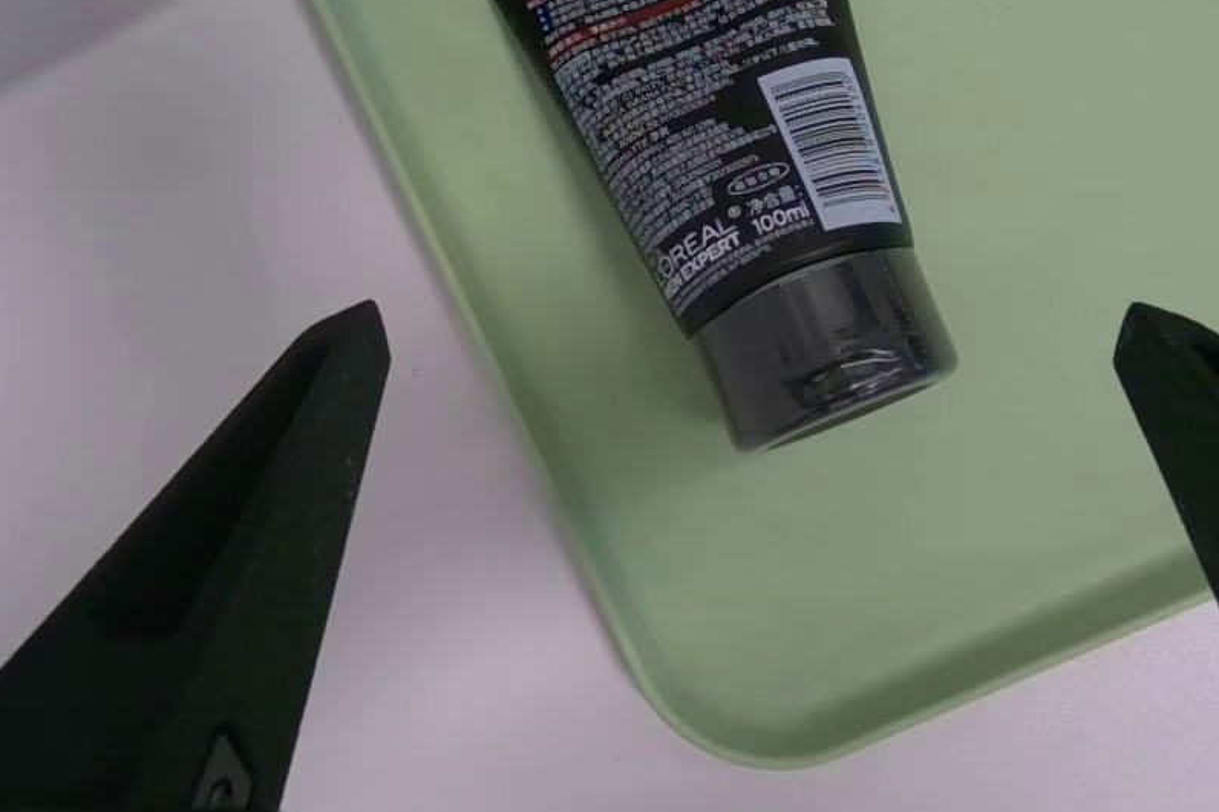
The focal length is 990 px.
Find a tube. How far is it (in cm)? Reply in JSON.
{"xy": [714, 97], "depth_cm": 19.5}
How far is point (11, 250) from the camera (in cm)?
24.4
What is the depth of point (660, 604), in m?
0.234
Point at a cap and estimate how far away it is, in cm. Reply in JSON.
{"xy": [826, 348], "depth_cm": 18.2}
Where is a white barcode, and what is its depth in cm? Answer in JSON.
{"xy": [830, 144], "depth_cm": 18.8}
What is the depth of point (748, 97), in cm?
19.3
